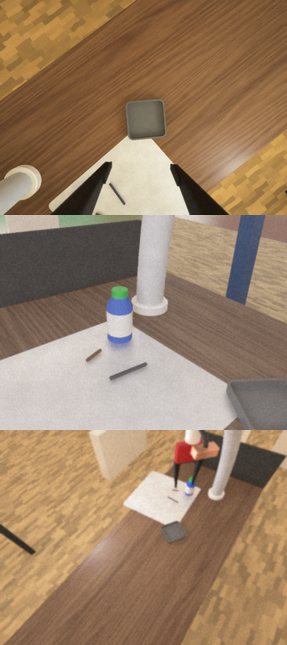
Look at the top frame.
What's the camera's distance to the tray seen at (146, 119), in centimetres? Around 46.9 centimetres.
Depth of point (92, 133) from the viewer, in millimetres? Somewhere near 467 millimetres.
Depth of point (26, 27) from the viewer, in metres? Estimated at 1.199 metres.
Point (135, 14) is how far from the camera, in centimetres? It's 46.5 centimetres away.
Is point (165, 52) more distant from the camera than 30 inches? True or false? false
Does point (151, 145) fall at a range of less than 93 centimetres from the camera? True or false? true
